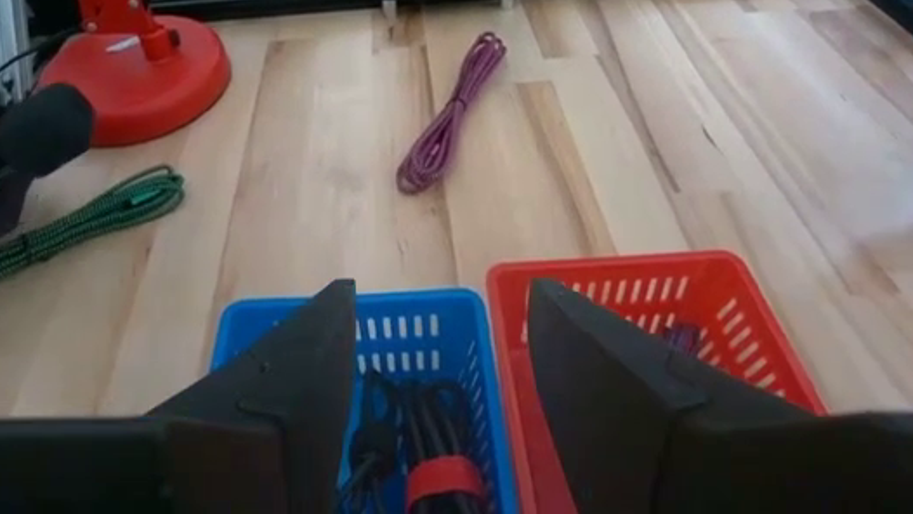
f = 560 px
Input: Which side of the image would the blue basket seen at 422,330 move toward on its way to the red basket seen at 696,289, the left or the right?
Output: right
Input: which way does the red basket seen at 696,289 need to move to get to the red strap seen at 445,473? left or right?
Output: left
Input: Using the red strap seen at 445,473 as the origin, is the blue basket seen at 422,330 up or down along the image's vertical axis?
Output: up
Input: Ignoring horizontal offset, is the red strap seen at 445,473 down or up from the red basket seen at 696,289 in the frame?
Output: down
